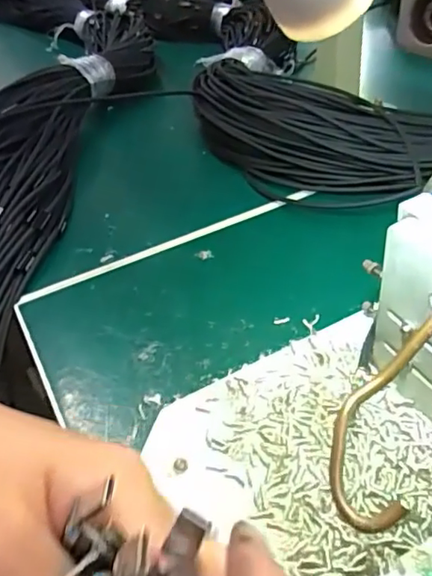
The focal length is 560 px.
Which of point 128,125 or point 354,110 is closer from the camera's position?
point 354,110

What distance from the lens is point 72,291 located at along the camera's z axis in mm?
366

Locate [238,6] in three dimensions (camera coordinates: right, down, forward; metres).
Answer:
(0.032, -0.408, 0.745)

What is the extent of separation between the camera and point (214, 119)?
1.550 feet

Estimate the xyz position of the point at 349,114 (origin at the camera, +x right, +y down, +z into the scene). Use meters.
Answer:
(0.110, -0.143, 0.438)

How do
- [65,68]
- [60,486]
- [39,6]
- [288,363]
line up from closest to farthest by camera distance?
[60,486], [288,363], [65,68], [39,6]

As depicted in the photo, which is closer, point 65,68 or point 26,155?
point 26,155

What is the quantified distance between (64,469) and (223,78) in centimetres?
41.6

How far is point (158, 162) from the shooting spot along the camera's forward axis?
646 millimetres

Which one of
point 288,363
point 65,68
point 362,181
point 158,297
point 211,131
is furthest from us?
point 65,68

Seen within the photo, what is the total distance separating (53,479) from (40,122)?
0.395 m

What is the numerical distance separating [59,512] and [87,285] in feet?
0.717

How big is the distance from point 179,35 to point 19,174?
488 mm

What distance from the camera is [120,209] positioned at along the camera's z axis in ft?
2.133

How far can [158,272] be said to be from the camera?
378 mm

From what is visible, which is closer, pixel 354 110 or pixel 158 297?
pixel 158 297

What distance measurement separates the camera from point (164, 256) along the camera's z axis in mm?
388

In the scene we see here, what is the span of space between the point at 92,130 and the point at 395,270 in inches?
17.80

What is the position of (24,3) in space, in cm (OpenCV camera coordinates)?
(-35.6, -52.5, 95.1)

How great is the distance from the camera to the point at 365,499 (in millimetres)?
240

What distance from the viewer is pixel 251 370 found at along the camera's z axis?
28.9 centimetres

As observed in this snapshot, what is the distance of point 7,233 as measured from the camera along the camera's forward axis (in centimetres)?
38.0

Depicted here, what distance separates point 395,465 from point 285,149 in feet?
0.868
